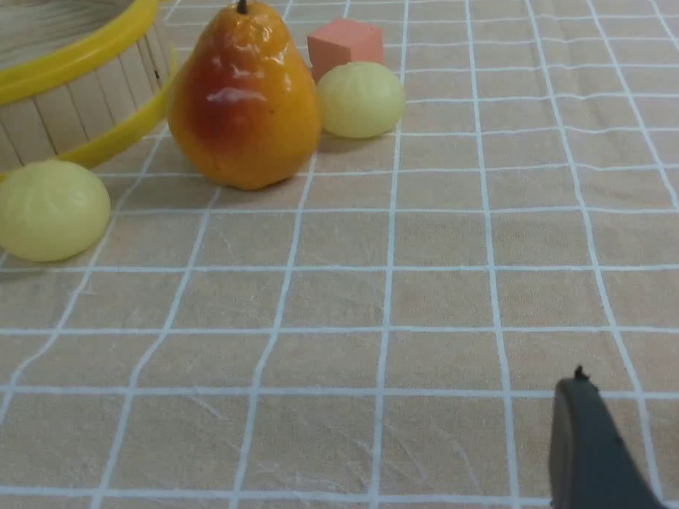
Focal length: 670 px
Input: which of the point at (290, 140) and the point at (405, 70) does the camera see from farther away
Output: The point at (405, 70).
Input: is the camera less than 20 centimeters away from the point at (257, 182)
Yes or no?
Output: No.
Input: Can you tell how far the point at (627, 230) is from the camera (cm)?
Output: 31.0 centimeters.
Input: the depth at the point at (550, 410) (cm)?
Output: 24.1 centimeters.
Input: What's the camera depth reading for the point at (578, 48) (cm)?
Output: 45.2 centimeters.
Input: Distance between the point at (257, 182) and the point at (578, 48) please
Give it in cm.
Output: 25.3 centimeters.
